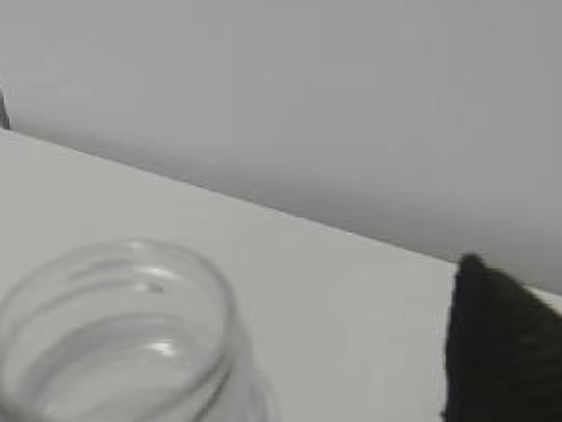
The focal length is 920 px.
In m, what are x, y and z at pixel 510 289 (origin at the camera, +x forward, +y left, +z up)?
(0.114, -0.027, -0.009)

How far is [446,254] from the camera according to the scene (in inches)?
15.22

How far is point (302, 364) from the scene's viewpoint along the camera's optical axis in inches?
12.88

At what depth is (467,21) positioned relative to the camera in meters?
0.32

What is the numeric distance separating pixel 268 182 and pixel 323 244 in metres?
0.05

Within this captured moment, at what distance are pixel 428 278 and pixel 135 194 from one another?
0.452 feet

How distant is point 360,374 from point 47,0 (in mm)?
223

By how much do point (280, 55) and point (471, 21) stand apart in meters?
0.08

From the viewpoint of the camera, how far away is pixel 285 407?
0.31 m

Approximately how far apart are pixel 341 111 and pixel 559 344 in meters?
0.28

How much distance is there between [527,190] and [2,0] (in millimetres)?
255

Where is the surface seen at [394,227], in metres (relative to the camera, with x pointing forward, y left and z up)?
(0.393, -0.047, -0.007)

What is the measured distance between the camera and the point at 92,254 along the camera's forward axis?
1.260 feet

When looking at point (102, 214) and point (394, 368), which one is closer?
point (394, 368)

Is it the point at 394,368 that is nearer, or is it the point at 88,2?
the point at 394,368

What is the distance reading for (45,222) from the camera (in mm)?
404

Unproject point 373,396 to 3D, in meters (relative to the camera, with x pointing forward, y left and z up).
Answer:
(0.315, -0.030, -0.060)

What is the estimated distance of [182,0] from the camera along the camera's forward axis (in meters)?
0.37

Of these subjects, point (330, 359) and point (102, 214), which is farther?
point (102, 214)

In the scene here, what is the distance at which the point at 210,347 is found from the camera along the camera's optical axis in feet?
1.11

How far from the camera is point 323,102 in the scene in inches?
14.61
